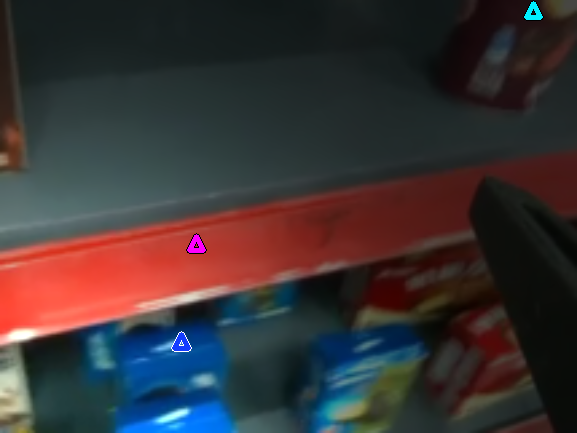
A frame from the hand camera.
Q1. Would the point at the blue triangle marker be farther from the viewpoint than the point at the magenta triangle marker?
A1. yes

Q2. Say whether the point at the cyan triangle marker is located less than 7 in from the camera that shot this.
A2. no

